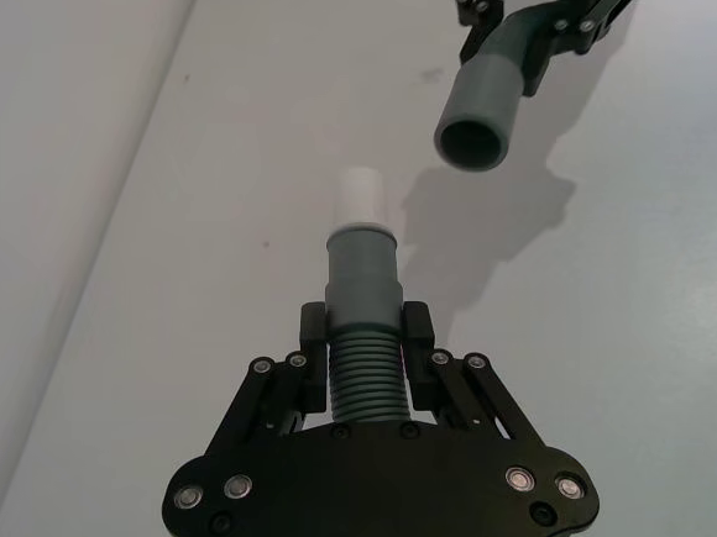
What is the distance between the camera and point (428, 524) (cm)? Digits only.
9.0
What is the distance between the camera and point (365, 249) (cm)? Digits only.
16.3
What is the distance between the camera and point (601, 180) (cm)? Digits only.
29.2
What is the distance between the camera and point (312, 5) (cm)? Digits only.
47.9
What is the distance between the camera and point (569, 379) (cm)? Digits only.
22.7
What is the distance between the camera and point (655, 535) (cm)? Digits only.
18.3
